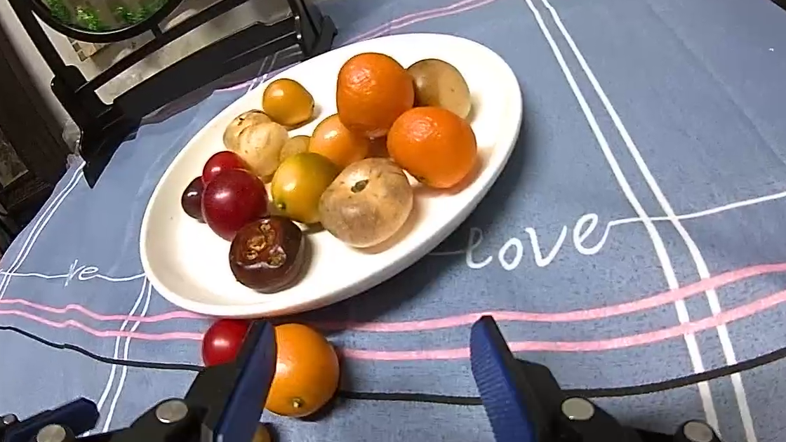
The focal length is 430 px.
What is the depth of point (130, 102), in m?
0.48
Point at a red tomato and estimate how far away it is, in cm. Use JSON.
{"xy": [223, 340], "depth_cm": 17.6}
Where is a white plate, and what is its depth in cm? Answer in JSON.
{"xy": [184, 257], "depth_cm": 24.9}
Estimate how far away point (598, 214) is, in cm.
16.9
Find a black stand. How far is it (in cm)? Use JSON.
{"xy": [106, 125], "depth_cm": 50.3}
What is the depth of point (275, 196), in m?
0.22
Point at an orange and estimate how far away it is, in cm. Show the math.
Position in the image: (434, 144)
Edges: (411, 173), (457, 115)
Size in the image = sqrt((457 - 411)^2 + (173 - 115)^2) = 74 px
True size: about 3.5 cm
Depth = focal length * true size / size in the image = 430 * 3.5 / 74 = 20.3 cm
